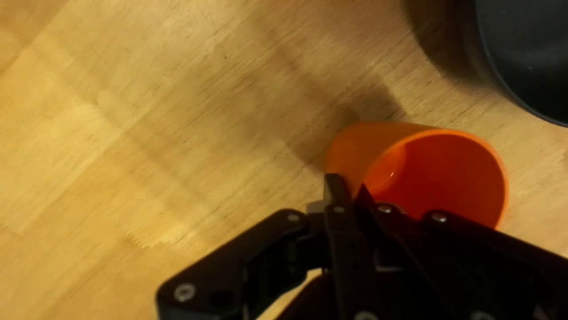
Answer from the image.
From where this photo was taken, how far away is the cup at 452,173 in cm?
The camera is 19.7cm from the cup at 452,173.
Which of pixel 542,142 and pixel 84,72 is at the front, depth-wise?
Pixel 84,72.
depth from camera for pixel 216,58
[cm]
It's 21.5cm away.
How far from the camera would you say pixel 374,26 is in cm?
I'd say 21.2cm.
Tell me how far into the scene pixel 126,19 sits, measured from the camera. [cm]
The camera is 20.5cm from pixel 126,19.
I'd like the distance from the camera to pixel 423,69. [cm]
It's roughly 22.3cm from the lens.
